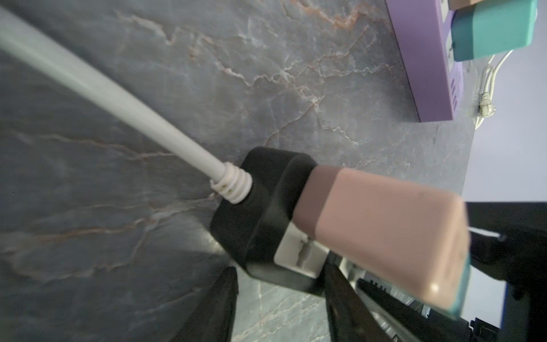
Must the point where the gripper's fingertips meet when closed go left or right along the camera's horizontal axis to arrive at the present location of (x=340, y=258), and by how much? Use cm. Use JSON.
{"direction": "right", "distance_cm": 3.4}

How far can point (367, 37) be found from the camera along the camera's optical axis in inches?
5.74

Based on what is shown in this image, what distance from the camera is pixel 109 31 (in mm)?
60

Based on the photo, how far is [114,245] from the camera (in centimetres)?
6.8

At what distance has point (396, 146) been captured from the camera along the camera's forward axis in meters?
0.205

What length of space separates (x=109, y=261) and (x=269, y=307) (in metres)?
0.090

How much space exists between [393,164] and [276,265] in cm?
18.5

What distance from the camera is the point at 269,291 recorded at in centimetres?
11.8

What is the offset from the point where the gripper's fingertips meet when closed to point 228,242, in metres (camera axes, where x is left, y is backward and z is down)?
(0.018, 0.020, -0.024)

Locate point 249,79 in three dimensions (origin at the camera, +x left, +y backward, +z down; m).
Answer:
(0.013, -0.091, -0.039)

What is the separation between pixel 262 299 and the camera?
0.375 ft

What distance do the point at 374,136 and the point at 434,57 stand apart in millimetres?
84

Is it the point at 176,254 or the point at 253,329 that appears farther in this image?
the point at 253,329

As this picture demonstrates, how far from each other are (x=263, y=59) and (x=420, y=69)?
6.92 inches

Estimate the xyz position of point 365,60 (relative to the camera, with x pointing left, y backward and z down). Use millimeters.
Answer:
(-68, -148, -77)

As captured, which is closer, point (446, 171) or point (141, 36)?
point (141, 36)

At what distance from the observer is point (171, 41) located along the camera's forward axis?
0.070 m

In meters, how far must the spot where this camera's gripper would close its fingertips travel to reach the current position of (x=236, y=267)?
0.021

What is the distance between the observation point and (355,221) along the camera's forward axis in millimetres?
57

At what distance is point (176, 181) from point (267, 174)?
0.037 m

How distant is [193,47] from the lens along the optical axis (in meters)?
0.075

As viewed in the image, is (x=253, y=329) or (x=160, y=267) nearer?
(x=160, y=267)

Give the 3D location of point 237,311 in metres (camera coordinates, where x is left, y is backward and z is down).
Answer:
(0.021, -0.104, 0.073)

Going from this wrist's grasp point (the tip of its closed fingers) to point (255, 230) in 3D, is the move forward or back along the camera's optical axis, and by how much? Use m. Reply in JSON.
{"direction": "back", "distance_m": 0.027}

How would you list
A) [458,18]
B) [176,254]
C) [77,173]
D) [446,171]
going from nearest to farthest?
[77,173], [176,254], [458,18], [446,171]

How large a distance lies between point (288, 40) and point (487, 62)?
70.7cm

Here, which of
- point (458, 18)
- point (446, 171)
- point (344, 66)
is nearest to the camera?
point (344, 66)
